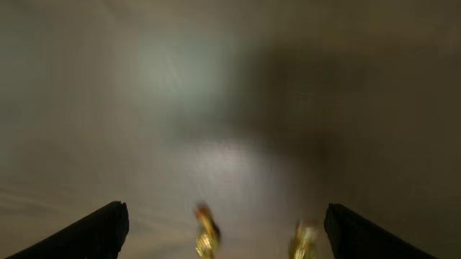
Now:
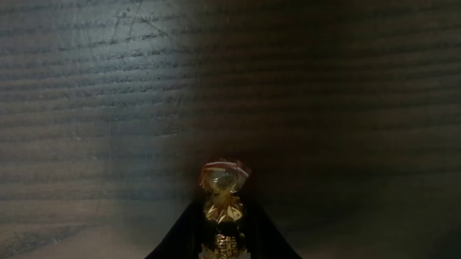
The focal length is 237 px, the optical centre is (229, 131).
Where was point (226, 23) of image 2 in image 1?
[323, 184]
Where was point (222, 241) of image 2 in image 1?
out of view
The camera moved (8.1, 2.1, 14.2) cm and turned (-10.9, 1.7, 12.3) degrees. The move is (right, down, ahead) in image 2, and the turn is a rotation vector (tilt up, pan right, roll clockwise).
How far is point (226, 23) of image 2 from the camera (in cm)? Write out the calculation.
In image 1: (323, 184)
Lens distortion: small
Corrected for the turn = (323, 184) rotated by (10.9, -1.7, -12.3) degrees = (318, 118)
Disparity in y = 118 - 23 = 95 px
Pixels from centre = 118 - 131 = -13 px
Depth = (focal length * move down - pixels from centre * move ahead) / disparity = (237 * 2.1 - (-13) * 14.2) / 95 = (497.7 - (-184.6)) / 95 = 682.3 / 95 = 7.2 cm
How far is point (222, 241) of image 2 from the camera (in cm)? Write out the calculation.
In image 1: out of view, so can't triangulate
Depth by eye ~ 8.2 cm
